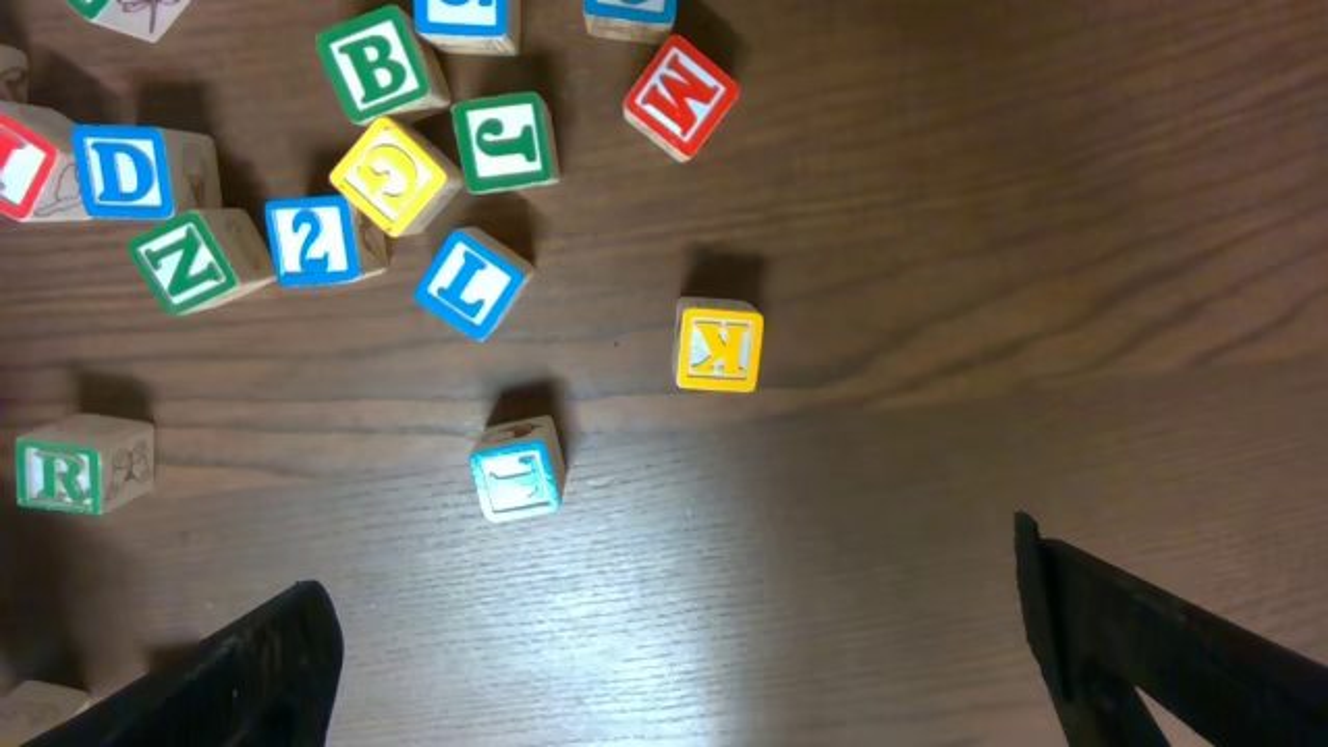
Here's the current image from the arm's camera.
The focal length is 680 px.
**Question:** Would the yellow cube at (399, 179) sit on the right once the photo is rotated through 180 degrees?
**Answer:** Yes.

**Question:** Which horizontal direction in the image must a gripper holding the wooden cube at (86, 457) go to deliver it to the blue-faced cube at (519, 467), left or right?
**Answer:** Right.

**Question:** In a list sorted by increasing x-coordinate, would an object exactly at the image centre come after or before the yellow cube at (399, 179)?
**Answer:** After.

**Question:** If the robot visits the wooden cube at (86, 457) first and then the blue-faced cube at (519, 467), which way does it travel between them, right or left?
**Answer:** Right.

